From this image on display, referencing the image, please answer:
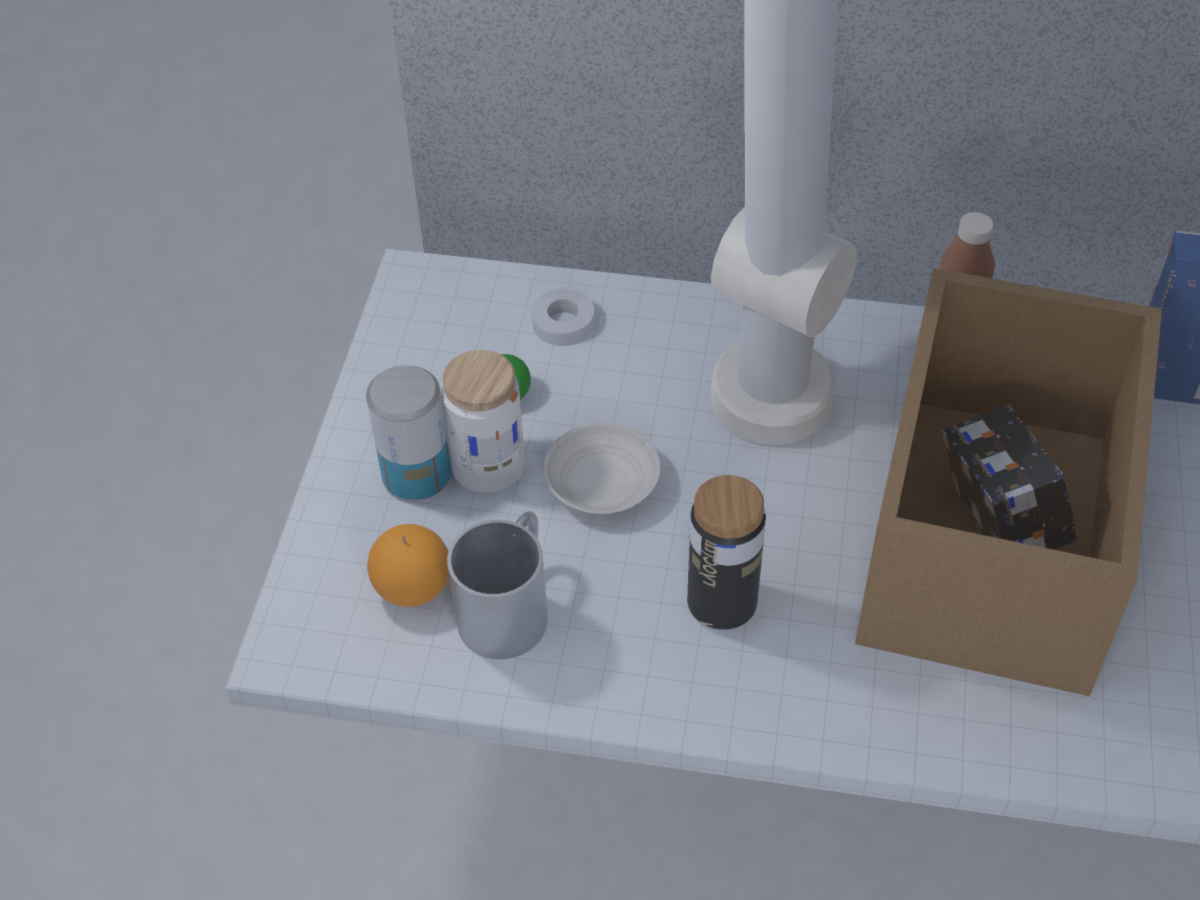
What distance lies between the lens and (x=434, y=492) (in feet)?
4.986

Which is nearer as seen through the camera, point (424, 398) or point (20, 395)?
point (424, 398)

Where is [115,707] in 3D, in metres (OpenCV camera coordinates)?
(-0.632, 0.336, 2.129)

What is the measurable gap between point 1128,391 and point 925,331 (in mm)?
190

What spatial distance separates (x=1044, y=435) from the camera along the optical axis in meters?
1.557

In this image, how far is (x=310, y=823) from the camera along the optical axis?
2.018 m

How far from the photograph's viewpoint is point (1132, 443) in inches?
52.58

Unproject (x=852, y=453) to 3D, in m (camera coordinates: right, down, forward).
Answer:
(0.240, 0.003, 1.551)

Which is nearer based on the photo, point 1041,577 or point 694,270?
point 1041,577

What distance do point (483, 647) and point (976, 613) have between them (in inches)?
16.33

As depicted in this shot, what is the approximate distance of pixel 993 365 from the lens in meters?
1.519

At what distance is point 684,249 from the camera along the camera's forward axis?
6.154 feet

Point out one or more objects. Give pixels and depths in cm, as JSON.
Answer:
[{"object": "bowl", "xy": [601, 468], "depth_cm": 153.9}, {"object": "box", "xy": [1010, 480], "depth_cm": 139.1}]

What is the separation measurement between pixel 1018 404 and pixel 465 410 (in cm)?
52.7

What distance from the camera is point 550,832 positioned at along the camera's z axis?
2.005 m

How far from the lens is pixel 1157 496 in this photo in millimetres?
1511

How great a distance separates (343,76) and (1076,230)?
1612 mm

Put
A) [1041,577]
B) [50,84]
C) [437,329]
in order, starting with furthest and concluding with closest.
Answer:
[50,84] > [437,329] > [1041,577]
